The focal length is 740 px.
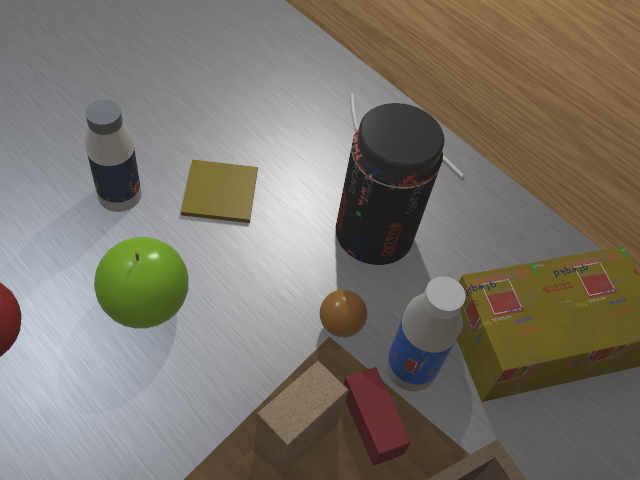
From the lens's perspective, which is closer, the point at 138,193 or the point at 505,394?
the point at 505,394

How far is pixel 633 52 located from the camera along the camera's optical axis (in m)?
0.75

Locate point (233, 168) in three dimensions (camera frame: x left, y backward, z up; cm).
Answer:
(8.9, -76.3, 7.4)

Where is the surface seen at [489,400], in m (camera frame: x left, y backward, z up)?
(-0.149, -0.650, -0.142)

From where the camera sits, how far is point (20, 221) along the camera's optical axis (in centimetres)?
70.8

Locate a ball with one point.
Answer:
(343, 313)

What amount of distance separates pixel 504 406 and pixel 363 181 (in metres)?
0.23

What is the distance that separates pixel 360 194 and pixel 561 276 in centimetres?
19.3

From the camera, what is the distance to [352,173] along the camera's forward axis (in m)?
0.64

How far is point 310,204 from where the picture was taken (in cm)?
75.4

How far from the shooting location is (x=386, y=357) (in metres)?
0.66

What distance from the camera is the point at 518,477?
0.49 metres

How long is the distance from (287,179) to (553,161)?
14.02 inches

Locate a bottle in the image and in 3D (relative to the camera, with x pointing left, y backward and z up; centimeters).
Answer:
(426, 335), at (-8.2, -57.1, -7.4)

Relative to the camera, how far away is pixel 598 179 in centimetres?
87.7

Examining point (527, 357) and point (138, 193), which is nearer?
point (527, 357)

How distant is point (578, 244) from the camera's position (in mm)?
759

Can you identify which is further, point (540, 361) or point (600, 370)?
point (600, 370)

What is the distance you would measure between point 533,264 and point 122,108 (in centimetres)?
46.1
